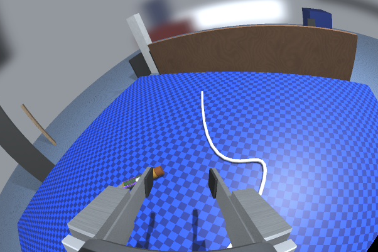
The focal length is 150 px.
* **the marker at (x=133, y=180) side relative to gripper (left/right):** Left.
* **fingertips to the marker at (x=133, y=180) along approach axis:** 10.6 centimetres.
